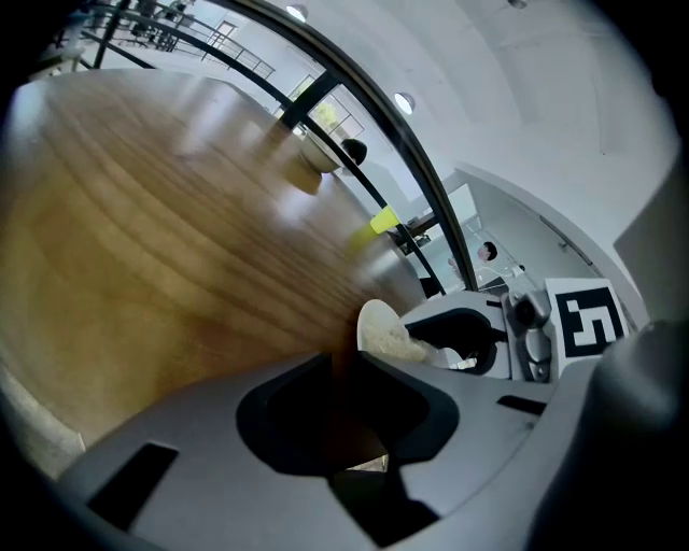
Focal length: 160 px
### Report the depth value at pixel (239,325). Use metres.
roughly 0.084 m

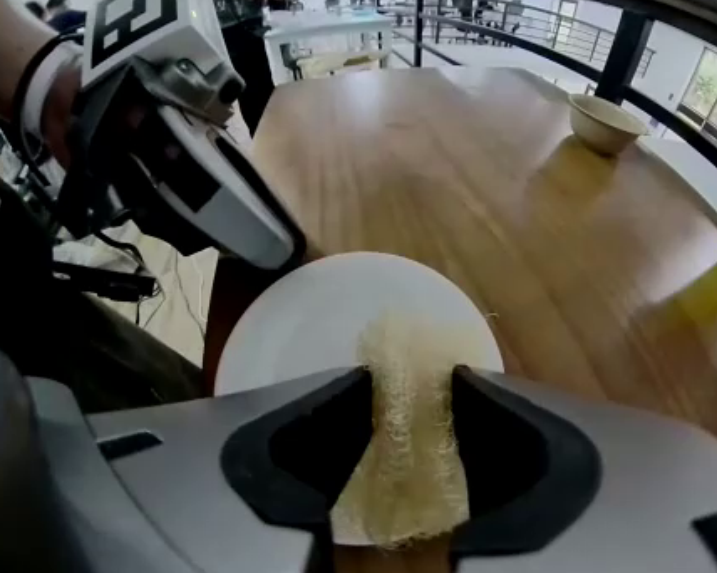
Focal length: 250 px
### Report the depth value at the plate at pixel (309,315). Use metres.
roughly 0.154 m

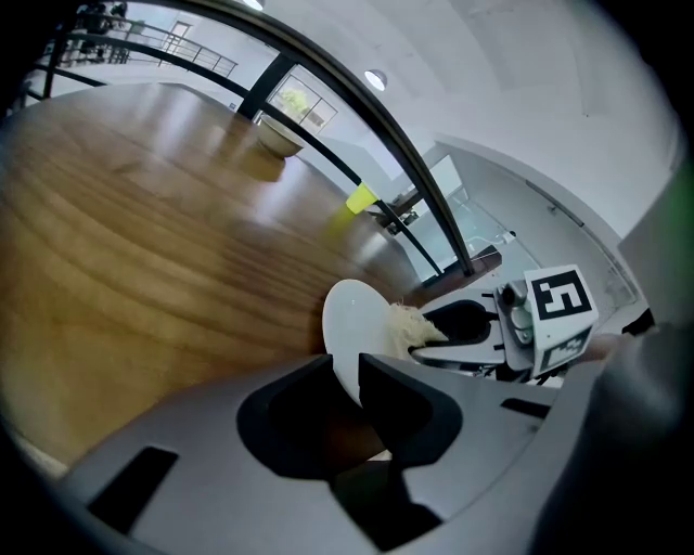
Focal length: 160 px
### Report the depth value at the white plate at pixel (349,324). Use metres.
roughly 0.156 m

